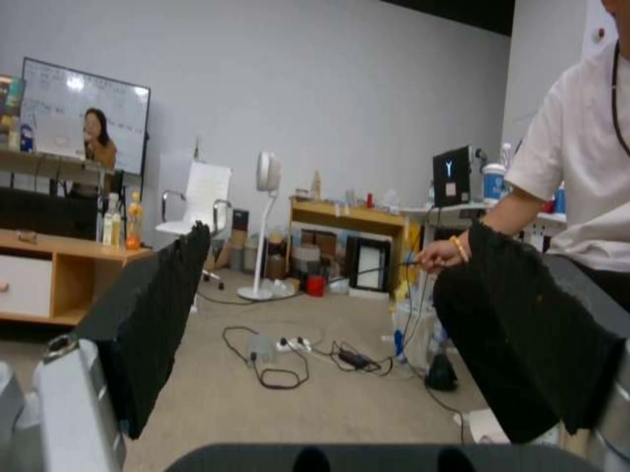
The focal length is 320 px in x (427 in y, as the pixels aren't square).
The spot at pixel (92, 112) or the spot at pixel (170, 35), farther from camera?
spot at pixel (170, 35)
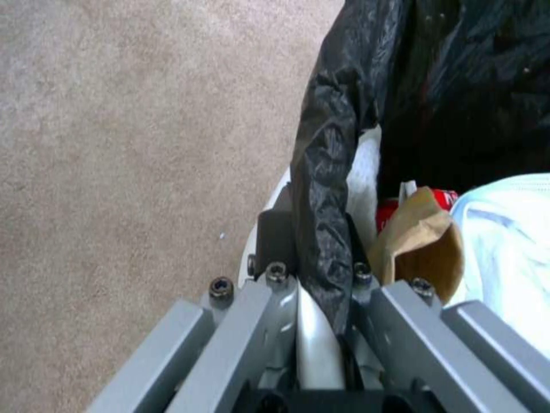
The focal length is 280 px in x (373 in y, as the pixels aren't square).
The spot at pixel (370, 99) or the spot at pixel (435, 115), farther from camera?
spot at pixel (435, 115)
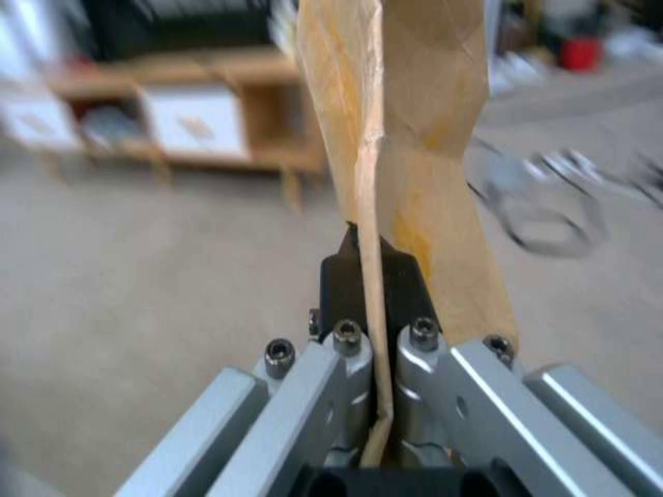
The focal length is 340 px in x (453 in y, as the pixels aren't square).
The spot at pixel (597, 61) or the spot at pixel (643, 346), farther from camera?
spot at pixel (597, 61)
